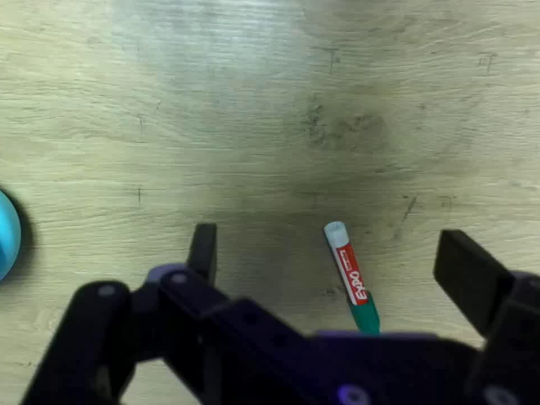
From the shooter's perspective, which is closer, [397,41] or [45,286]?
[397,41]

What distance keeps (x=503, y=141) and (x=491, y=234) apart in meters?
0.087

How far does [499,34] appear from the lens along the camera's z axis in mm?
335

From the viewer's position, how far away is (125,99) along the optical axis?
0.322 meters

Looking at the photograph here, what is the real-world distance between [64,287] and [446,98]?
0.372 metres

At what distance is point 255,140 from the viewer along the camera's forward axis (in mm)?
344

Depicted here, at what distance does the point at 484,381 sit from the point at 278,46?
0.291 meters

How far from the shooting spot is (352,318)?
415 mm

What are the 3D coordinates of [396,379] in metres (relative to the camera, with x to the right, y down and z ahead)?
(0.025, 0.036, 0.085)

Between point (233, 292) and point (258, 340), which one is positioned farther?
point (233, 292)

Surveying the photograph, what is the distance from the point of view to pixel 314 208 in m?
0.371

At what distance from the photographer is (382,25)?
32.4cm

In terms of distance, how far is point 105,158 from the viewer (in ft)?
1.102

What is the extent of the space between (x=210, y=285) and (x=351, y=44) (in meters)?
0.270

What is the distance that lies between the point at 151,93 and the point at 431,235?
0.278 meters

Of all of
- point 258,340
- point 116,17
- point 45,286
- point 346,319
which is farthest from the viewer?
point 346,319

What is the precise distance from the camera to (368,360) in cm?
9.0

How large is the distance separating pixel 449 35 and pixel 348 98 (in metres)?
0.089

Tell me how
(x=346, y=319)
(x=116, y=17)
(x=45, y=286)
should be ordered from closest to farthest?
(x=116, y=17) < (x=45, y=286) < (x=346, y=319)

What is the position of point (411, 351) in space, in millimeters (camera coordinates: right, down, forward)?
(31, 33, 94)

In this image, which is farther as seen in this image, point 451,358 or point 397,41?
point 397,41

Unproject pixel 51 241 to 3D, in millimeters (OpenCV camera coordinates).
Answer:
(-194, 35, 354)

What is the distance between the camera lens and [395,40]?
329mm
